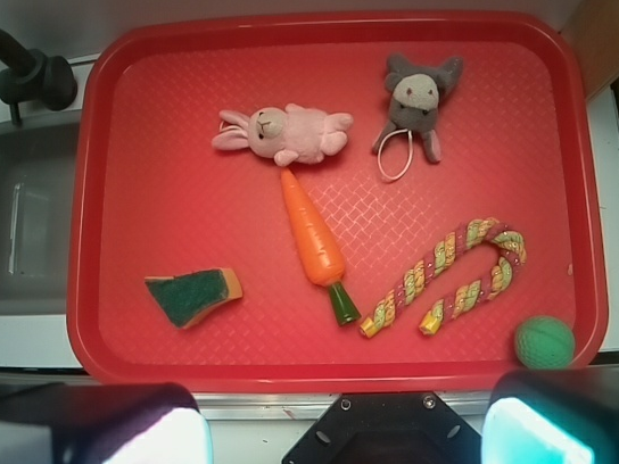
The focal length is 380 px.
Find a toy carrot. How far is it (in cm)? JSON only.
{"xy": [313, 237], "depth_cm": 27.9}
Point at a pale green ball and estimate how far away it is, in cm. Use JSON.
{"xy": [544, 342], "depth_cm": 26.2}
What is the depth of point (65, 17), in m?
0.31
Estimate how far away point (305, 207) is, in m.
0.29
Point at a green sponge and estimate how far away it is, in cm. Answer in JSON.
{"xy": [194, 297], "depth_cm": 27.0}
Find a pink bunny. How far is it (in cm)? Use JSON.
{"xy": [285, 132], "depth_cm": 28.0}
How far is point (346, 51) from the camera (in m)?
0.32
